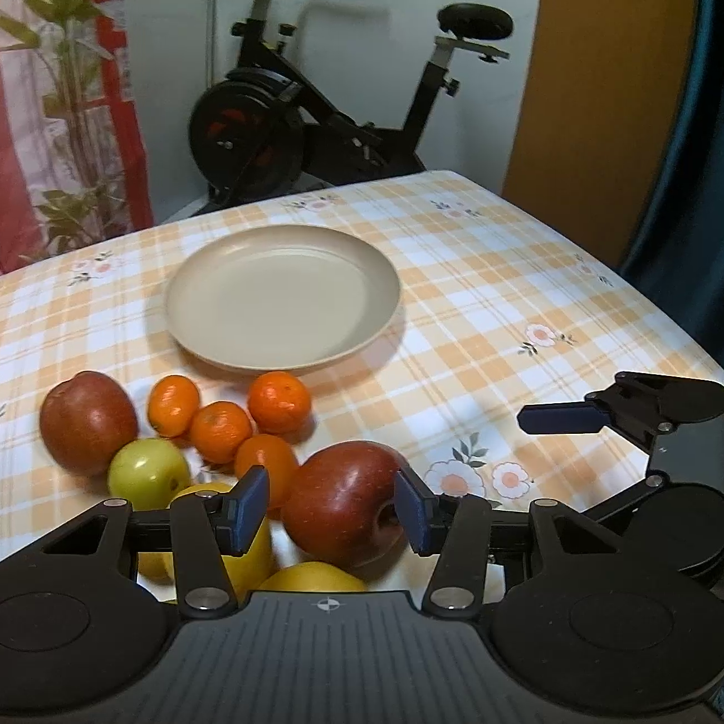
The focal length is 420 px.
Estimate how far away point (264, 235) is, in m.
0.392
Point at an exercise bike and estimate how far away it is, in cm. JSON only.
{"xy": [316, 112], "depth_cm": 108.9}
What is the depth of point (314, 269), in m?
0.378
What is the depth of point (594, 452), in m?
0.254
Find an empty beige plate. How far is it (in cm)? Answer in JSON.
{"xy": [283, 301], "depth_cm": 34.8}
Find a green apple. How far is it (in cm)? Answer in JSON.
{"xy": [147, 472], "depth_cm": 19.9}
